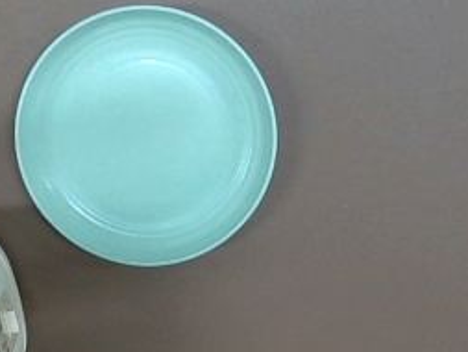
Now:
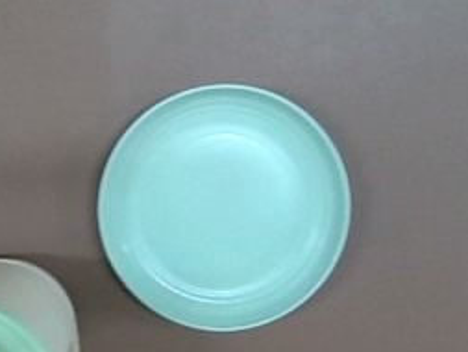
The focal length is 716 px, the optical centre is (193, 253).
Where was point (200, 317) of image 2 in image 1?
[138, 253]
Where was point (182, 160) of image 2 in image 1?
[97, 92]
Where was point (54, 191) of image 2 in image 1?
out of view
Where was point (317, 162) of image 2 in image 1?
[237, 78]
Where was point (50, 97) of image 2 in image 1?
out of view
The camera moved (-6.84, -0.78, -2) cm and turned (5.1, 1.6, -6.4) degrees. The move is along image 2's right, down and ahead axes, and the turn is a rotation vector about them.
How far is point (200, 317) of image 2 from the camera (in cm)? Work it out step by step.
Same point in image 1: (138, 253)
Lens distortion: small
Corrected for the turn = (138, 253) rotated by (-5.1, -1.6, 6.4) degrees = (114, 310)
Disparity in x = 114 - 200 = -86 px
Pixels from centre = 114 - 193 = -79 px
Depth = (focal length * move right - pixels from centre * move ahead) / disparity = (716 * (-6.84) - (-79) * (-2)) / (-86) = (-4897.44 - 158) / (-86) = -5055.44 / (-86) = 58.8 cm
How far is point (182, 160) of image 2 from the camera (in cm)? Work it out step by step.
Same point in image 1: (97, 92)
Lens distortion: small
Corrected for the turn = (97, 92) rotated by (-5.1, -1.6, 6.4) degrees = (93, 147)
Disparity in x = 93 - 182 = -89 px
Pixels from centre = 93 - 193 = -100 px
Depth = (focal length * move right - pixels from centre * move ahead) / disparity = (716 * (-6.84) - (-100) * (-2)) / (-89) = (-4897.44 - 200) / (-89) = -5097.44 / (-89) = 57.3 cm
